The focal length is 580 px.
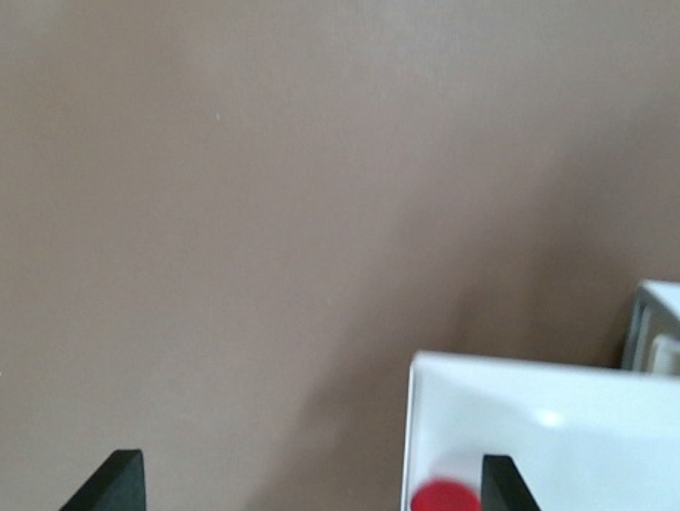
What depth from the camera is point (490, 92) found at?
1.315 ft

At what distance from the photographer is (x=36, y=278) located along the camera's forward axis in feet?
1.665

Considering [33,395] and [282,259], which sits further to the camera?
[33,395]

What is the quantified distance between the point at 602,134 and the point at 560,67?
2.16 inches

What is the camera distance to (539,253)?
42.3 centimetres

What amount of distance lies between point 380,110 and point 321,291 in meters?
0.148

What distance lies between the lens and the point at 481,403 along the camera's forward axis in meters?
0.277

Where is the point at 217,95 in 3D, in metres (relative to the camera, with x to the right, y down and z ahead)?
(-0.092, -0.121, 0.437)

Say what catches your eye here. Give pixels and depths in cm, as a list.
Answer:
- red cap (446, 508): 28.5 cm

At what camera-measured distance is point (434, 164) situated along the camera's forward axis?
1.380 feet

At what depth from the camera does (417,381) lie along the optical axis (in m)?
0.288

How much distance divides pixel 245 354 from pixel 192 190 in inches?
5.64

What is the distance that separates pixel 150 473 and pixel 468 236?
1.206ft

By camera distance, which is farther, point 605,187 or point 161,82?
point 161,82

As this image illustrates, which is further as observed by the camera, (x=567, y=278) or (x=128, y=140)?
(x=128, y=140)

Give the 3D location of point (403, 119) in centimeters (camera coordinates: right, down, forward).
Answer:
(4.6, -9.9, 41.7)

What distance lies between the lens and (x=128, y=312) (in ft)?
1.640

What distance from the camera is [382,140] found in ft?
1.388
